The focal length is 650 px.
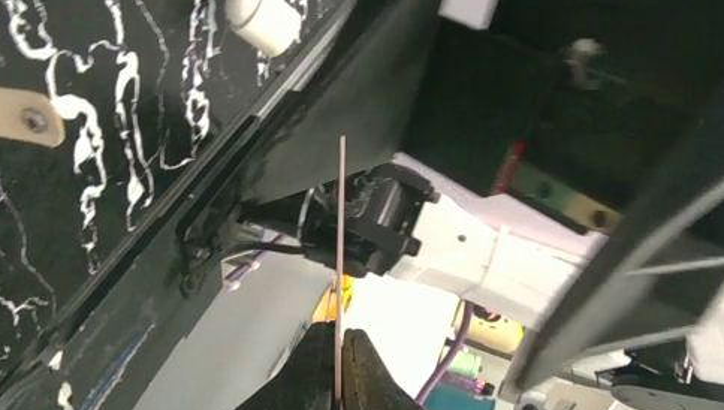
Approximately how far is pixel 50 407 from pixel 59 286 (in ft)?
0.27

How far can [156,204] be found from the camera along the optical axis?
42.0 centimetres

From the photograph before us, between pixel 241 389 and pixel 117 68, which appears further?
pixel 241 389

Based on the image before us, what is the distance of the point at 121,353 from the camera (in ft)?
1.42

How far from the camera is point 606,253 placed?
141 mm

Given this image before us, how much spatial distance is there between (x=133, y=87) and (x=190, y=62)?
0.06 metres

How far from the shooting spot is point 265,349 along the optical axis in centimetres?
77.7

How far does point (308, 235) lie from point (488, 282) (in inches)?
5.56

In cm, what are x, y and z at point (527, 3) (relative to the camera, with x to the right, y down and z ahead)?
(5.1, -6.2, 20.5)

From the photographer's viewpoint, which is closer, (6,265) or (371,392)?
(371,392)

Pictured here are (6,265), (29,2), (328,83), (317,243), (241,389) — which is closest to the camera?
(328,83)

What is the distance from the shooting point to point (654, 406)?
0.49m

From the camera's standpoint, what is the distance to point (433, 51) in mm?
218

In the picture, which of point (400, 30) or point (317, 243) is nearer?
point (400, 30)

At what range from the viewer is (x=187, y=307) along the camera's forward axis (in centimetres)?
51.0

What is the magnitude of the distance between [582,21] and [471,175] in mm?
59

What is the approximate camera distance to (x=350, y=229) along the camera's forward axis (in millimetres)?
477

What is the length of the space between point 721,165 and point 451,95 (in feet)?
0.31

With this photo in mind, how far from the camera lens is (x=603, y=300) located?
141 millimetres

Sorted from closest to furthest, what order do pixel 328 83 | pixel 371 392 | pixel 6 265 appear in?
pixel 371 392, pixel 328 83, pixel 6 265

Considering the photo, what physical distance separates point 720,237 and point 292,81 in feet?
1.51

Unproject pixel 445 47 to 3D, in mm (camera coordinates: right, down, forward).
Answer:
(27, -51, 217)

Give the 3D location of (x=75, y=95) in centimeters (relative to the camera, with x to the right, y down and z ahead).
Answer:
(-13.8, -5.3, 31.2)
